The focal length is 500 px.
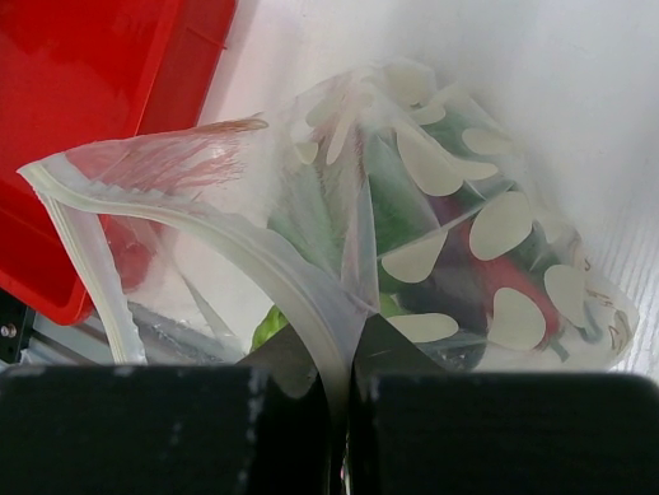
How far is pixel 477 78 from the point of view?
0.296 metres

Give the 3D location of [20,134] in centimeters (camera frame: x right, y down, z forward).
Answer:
(-27.1, -10.0, 43.3)

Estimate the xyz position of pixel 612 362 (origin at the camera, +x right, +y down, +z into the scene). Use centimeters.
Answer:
(16.0, 6.5, 27.6)

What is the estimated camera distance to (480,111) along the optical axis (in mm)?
293

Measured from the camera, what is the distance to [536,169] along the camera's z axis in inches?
11.32

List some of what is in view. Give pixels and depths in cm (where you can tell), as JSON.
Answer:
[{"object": "zipper", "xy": [229, 241]}, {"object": "bag", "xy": [437, 183], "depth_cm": 27.0}, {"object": "red chili", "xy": [515, 281], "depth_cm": 26.9}]

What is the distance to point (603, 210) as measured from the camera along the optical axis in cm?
27.8

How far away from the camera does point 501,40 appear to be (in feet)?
0.955

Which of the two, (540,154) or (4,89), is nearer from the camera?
(540,154)

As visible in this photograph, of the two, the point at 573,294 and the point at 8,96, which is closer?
the point at 573,294

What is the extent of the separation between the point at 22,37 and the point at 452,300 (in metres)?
0.428

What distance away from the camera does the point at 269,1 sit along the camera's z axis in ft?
1.106

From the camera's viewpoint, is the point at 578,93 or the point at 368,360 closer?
the point at 368,360

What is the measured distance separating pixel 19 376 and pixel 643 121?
0.315 meters

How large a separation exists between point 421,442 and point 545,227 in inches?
10.94

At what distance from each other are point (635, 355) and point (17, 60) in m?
0.525

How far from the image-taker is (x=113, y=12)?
38.7cm

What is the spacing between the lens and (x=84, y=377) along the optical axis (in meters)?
0.035
